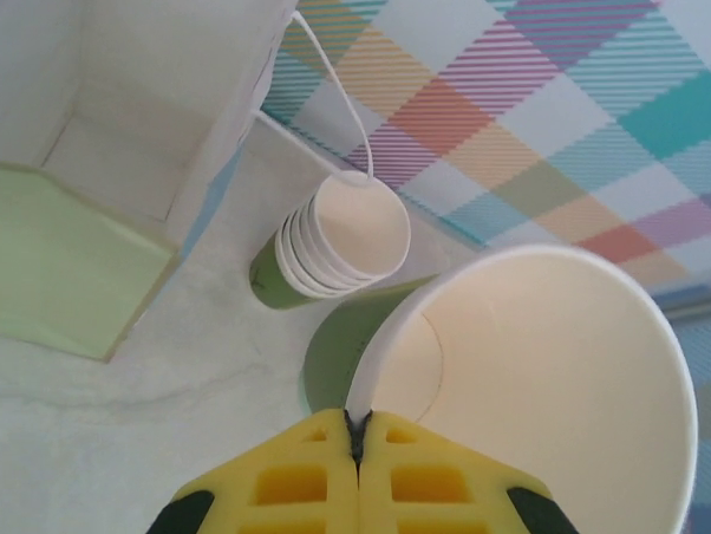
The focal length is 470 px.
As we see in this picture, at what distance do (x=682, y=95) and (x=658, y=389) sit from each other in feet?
1.511

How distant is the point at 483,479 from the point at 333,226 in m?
0.294

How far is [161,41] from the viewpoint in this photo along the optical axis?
33.0 centimetres

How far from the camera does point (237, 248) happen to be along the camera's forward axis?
47.9cm

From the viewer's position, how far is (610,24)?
40.5 centimetres

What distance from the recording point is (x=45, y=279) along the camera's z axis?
214 mm

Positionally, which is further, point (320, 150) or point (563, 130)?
point (320, 150)

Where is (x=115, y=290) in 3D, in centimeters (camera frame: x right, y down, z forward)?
(-10.9, 1.0, 21.0)

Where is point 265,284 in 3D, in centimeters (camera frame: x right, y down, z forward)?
(-8.4, 1.6, 43.0)

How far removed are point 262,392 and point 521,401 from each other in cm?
34.0

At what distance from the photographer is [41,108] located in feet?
1.084

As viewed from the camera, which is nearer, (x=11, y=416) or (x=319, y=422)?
(x=319, y=422)

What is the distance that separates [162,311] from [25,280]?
202 mm

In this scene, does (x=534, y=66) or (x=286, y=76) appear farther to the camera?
(x=286, y=76)

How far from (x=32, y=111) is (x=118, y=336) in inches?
6.67

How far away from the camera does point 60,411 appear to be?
35.5 cm

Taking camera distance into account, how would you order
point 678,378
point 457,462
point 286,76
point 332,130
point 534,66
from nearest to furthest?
1. point 457,462
2. point 678,378
3. point 534,66
4. point 286,76
5. point 332,130

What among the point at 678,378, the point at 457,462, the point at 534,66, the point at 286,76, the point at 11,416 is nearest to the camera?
the point at 457,462

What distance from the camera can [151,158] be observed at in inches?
17.97

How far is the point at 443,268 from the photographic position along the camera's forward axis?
643mm

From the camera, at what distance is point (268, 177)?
527 mm

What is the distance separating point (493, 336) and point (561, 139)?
1.484 ft

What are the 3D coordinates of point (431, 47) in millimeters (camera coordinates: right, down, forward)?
(76, -218, 458)
